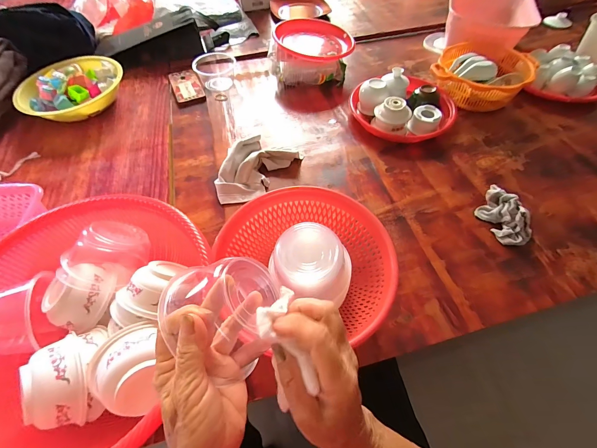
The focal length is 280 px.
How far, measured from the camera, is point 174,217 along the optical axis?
40.1cm

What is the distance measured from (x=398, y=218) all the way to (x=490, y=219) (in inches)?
6.52

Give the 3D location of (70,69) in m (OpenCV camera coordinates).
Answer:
(-0.598, -0.406, 0.727)

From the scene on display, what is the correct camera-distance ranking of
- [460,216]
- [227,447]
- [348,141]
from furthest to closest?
[348,141], [460,216], [227,447]

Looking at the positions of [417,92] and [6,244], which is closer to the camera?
[6,244]

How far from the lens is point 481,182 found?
573 mm

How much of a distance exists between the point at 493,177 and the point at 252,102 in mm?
610

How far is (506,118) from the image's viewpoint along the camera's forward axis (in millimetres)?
681

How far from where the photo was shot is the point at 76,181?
0.61m

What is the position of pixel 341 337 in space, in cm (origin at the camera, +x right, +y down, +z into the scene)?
(3.5, 9.2, 22.7)

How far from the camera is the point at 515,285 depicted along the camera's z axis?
0.46 m

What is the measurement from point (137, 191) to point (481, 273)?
0.68 meters

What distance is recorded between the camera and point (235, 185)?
0.57m

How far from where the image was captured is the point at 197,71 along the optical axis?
0.77 meters

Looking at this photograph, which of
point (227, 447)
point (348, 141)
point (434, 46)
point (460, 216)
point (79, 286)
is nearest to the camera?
point (227, 447)

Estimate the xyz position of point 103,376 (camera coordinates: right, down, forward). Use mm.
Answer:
(-214, 167, 303)

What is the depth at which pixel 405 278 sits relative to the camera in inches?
18.42

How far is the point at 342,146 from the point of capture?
647 mm

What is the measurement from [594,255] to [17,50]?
1.35 meters

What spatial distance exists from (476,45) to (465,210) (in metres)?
0.61

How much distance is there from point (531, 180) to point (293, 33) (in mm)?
703

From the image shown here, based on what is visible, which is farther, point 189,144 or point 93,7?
point 93,7

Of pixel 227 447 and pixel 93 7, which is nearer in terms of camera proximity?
pixel 227 447
